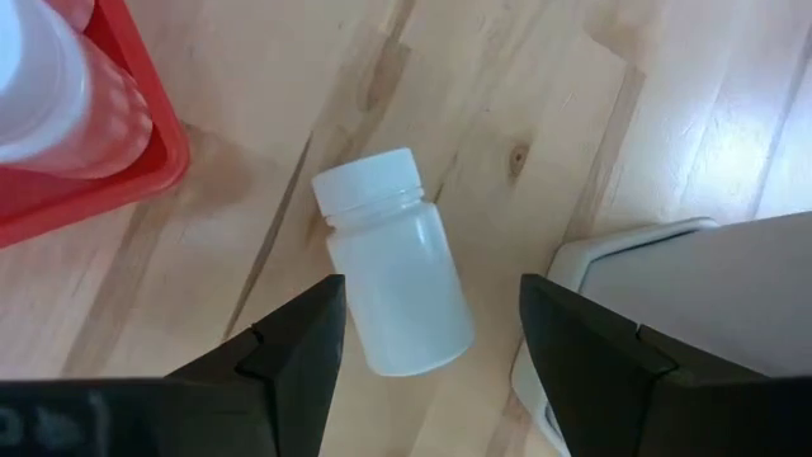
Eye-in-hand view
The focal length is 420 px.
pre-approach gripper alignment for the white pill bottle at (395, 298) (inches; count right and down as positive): -0.5, +0.4
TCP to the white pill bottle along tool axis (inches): 0.7
